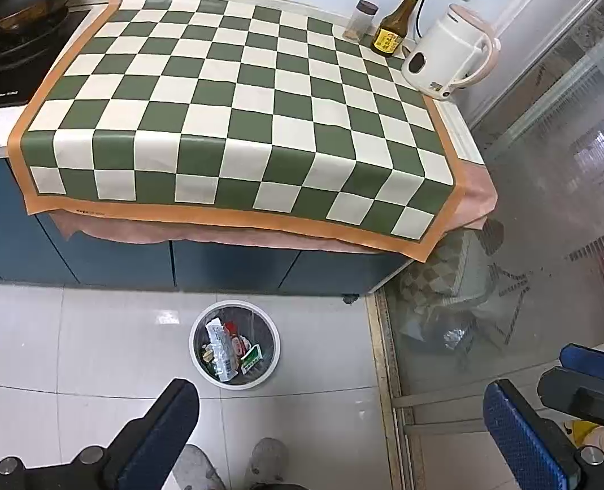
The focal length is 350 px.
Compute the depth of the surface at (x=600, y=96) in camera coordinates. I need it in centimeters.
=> Approx. 46.9 centimetres
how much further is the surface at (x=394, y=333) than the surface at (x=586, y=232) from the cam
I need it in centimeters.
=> Approx. 72.3 centimetres
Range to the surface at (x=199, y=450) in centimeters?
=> Approx. 89.5 centimetres
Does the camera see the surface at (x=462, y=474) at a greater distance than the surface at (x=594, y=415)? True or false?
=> True
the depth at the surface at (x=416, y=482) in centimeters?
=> Approx. 103.4 centimetres
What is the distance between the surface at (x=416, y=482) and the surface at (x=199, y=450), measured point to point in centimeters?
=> Approx. 81.4 centimetres
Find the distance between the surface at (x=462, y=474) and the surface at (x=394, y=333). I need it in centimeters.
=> Approx. 67.8 centimetres
